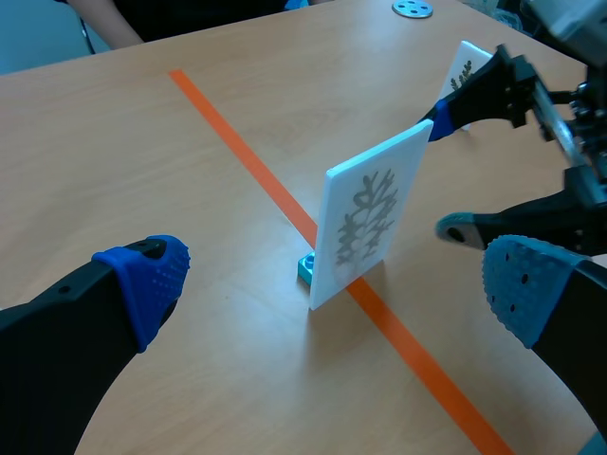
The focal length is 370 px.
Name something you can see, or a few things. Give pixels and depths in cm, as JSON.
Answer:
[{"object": "card", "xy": [370, 223], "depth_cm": 26.8}]

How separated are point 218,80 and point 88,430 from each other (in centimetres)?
41.4

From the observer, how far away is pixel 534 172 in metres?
0.42

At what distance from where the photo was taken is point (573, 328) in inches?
3.15

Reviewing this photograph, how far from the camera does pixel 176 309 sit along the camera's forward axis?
0.995 ft

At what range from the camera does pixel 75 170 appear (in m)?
0.39

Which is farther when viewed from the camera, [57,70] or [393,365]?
[57,70]

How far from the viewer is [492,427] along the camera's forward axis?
26.6cm

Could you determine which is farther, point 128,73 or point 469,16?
point 469,16

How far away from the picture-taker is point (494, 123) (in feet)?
1.56

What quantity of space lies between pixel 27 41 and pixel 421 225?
1009 millimetres

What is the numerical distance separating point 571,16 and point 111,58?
534mm

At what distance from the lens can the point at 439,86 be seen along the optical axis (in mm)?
510

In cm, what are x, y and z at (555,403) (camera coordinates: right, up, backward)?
(18.7, -12.7, -27.8)

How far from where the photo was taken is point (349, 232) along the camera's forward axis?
0.26 metres

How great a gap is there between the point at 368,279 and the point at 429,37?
46.4cm

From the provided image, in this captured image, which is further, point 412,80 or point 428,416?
point 412,80

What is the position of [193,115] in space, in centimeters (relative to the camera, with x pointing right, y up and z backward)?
(-13.5, 14.3, -44.5)
